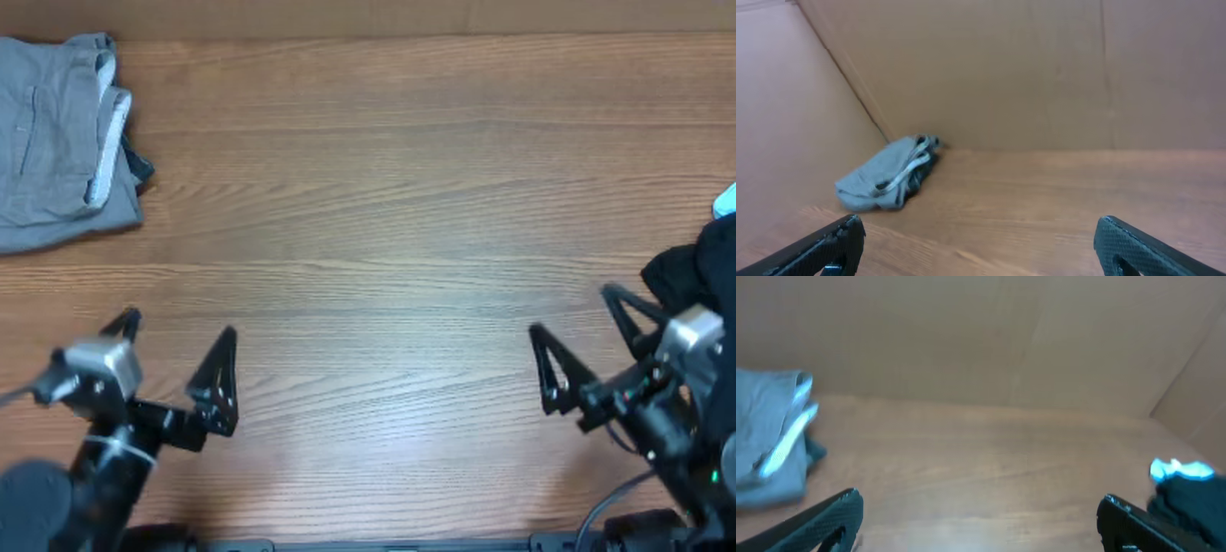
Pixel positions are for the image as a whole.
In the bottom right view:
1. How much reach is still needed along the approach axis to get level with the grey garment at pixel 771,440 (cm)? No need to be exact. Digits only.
26
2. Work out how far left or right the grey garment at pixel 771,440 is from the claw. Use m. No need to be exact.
left 0.34
